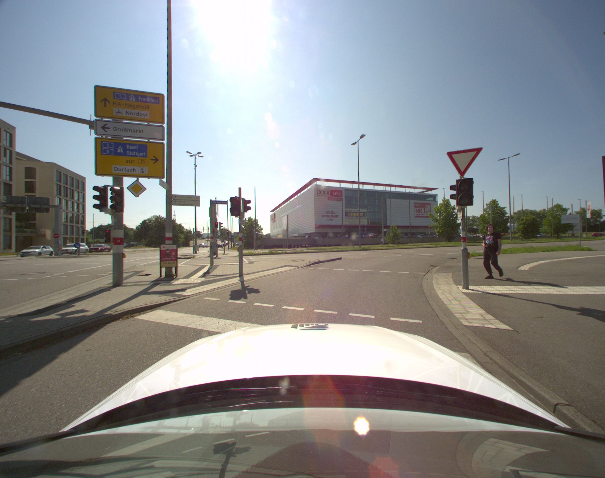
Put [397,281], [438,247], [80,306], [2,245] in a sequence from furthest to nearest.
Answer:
[2,245]
[438,247]
[397,281]
[80,306]

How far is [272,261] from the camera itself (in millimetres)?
13019

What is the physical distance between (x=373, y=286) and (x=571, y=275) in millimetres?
6105

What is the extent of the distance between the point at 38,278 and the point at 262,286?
31.0ft

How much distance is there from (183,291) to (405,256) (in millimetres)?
13872

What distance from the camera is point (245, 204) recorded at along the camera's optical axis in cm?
939

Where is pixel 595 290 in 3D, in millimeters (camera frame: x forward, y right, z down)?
(5213, 6652, 1213)

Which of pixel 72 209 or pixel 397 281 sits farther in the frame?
pixel 72 209

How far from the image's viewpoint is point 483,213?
60.2 meters

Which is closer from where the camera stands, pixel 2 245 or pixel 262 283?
pixel 262 283

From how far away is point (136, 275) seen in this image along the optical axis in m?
9.24

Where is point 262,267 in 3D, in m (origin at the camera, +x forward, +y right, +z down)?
(11.31, -2.22, 1.46)

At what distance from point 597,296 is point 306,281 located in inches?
270

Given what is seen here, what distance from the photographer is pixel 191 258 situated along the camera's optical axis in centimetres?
1912

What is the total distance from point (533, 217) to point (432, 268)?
245ft

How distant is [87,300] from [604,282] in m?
13.0

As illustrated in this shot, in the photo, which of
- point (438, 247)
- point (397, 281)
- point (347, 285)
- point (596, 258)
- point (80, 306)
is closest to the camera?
point (80, 306)

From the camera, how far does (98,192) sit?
7092mm

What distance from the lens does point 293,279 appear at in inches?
316

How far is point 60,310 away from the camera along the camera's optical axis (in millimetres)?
4621

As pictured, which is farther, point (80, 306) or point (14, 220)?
point (14, 220)

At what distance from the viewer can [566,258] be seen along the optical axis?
10.6 metres

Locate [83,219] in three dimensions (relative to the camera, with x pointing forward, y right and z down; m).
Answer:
(72.04, -70.96, -5.59)
